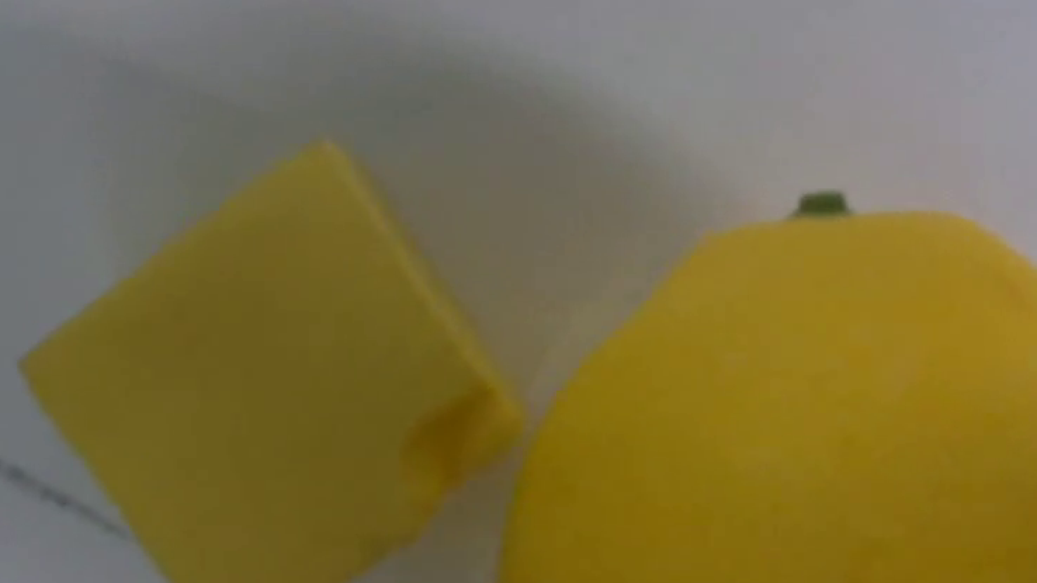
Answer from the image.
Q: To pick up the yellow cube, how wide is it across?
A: about 0.037 m
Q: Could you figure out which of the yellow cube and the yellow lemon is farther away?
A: the yellow cube
